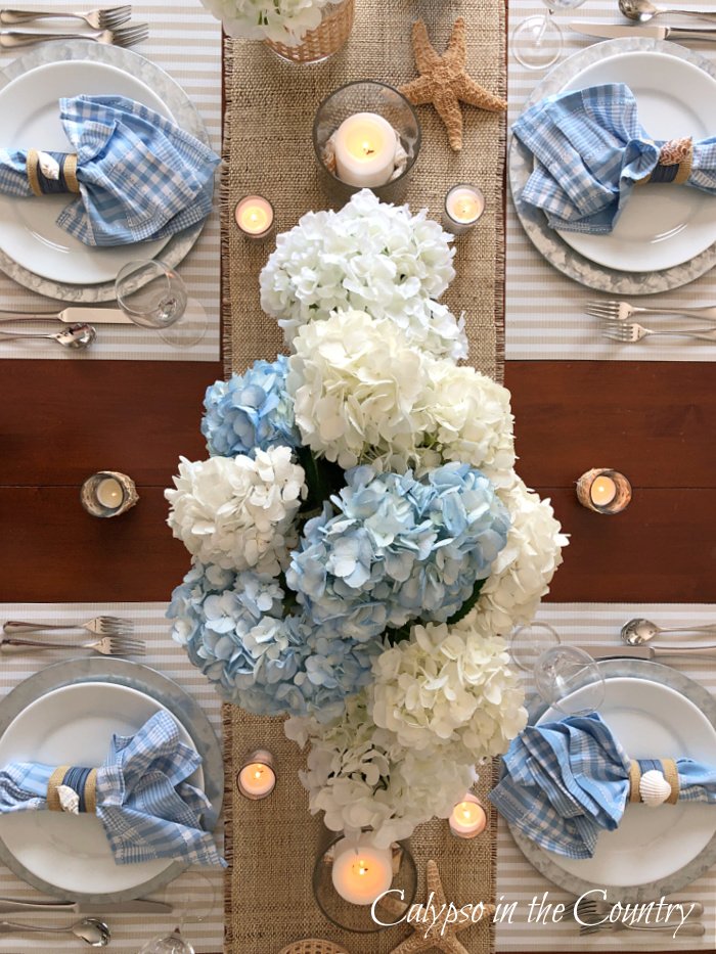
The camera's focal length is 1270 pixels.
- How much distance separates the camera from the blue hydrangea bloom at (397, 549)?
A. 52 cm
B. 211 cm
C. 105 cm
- C
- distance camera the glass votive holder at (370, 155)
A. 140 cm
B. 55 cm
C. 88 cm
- A
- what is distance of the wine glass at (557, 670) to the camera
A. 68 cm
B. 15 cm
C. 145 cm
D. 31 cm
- C
